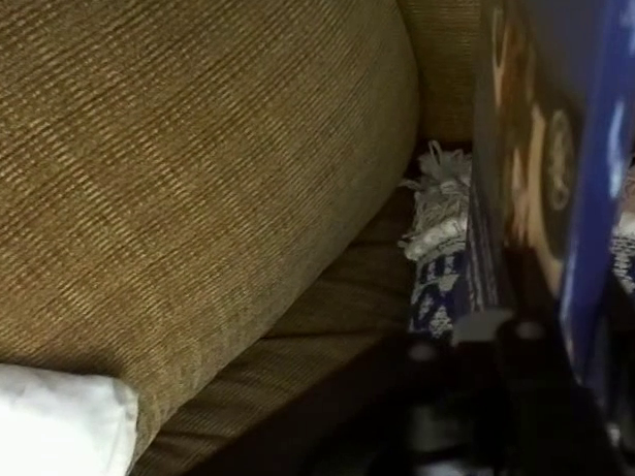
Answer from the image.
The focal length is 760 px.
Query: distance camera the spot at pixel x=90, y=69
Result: 38.4 centimetres.
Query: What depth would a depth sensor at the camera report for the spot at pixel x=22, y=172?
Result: 37.8 centimetres.
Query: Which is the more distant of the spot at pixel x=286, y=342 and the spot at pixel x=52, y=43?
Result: The spot at pixel x=286, y=342.
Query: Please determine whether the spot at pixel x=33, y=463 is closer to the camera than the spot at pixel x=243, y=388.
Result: Yes.
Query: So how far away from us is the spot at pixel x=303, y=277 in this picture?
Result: 54.4 centimetres.
